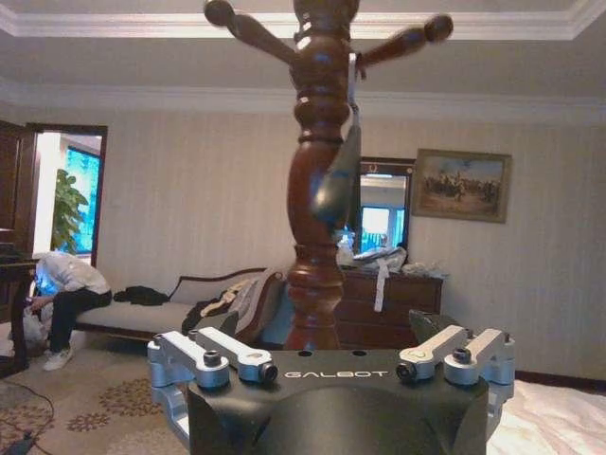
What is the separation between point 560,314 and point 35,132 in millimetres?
5463

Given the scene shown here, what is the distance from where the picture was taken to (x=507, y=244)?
332.4 cm

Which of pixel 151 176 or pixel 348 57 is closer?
pixel 348 57

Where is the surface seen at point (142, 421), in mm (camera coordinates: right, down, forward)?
(-937, 1093, 2145)

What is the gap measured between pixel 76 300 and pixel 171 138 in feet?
5.747

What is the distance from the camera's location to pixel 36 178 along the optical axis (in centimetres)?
395.6

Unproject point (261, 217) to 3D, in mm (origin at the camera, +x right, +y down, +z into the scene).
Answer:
(-412, -145, 3629)

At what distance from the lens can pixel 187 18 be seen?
104.14 inches

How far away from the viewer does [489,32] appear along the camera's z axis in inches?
95.22

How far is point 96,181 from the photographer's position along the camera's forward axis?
412.4 centimetres

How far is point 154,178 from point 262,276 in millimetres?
1714

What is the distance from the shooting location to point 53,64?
10.969 ft

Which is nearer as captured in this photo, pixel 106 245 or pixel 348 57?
pixel 348 57

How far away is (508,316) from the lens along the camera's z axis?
3.306 meters

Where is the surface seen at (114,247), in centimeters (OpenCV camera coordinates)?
(-195.4, 15.8, 381.7)

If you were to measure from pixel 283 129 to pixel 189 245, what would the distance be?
4.837 ft

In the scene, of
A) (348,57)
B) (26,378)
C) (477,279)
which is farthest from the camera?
(477,279)

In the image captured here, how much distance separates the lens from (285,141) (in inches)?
142.34

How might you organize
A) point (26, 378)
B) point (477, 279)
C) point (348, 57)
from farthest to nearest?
point (477, 279) > point (26, 378) > point (348, 57)

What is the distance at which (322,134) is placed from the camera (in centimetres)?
46.2

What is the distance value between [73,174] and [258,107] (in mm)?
2255

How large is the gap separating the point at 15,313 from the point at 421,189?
132.27 inches
